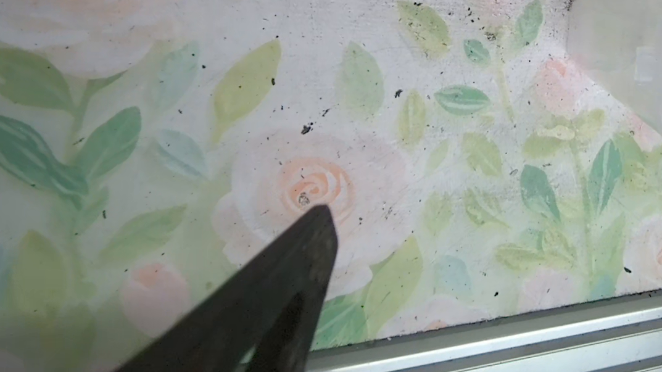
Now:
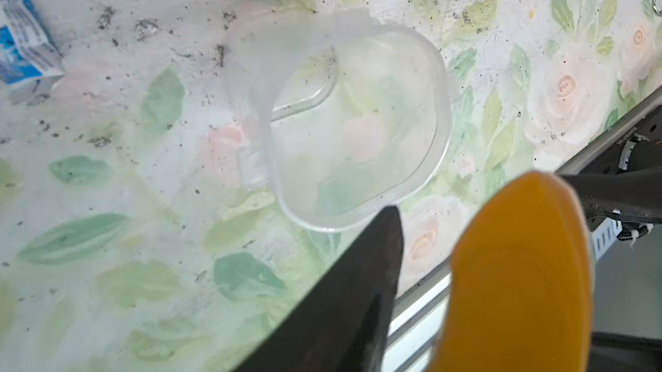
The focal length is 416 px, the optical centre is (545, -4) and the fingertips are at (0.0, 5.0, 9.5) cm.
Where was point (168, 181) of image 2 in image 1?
[516, 85]
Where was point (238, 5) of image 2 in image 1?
out of view
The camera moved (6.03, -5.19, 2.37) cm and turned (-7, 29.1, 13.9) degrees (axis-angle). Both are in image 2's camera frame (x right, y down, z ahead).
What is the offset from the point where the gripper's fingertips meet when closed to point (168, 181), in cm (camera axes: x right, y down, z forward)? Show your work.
In image 1: (516, 85)
Lens distortion: small
Without the rotation = (516, 85) rotated by (7, -29.1, -13.9) degrees = (301, 76)
Shift in x = 301 - 168 = 133 px
Pixels from centre = 301 - 545 = -244 px
Depth = (focal length × move right - pixels from centre × move ahead) / shift = (416 × 6.03 - (-244) × 2.37) / 133 = (2508.48 - (-578.28)) / 133 = 3086.76 / 133 = 23.2 cm
Right of the camera ≈ -21.1 cm
Down from the camera ≈ 9.7 cm
From the fingertips = (right, down, depth) - fingertips = (-21.1, 9.7, 23.2) - (0.0, 5.0, 9.5) = (-21.1, 4.7, 13.7) cm
If I closed now, would that point be between the fingertips? no
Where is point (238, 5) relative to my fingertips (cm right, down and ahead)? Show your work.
In image 1: out of view, so can't triangulate
Estimated depth ≈ 25.5 cm
Right of the camera = (x - centre x) × depth / focal length = (238 - 545) × 25.5 / 416 = -18.8 cm
Down from the camera = (y - centre y) × depth / focal length = (5 - (-4)) × 25.5 / 416 = 0.6 cm
From the fingertips = (right, down, depth) - fingertips = (-18.8, 0.6, 25.5) - (0.0, 5.0, 9.5) = (-18.8, -4.4, 16.0) cm
If I closed now, would that point be between the fingertips? no
